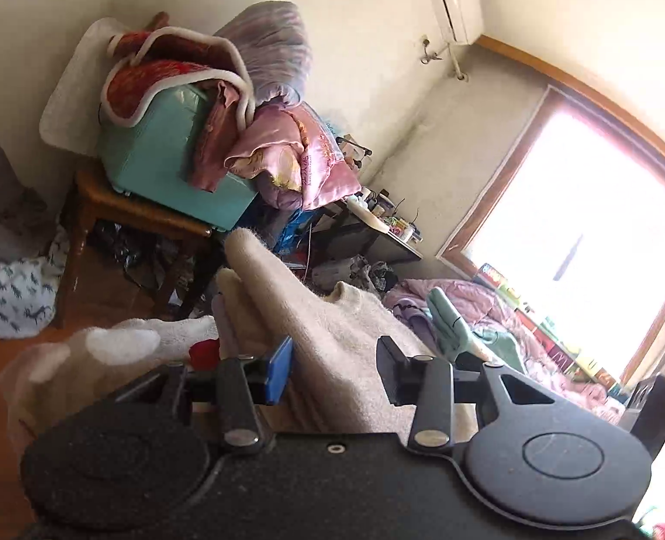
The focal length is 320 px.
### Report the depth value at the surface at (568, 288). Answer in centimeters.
157.8 cm

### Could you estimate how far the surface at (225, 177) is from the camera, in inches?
30.9 in

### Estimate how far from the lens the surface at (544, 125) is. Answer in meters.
1.705 m

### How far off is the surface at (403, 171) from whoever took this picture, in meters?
2.093 m

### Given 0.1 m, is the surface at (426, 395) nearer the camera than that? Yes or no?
yes

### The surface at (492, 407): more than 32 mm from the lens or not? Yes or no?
yes

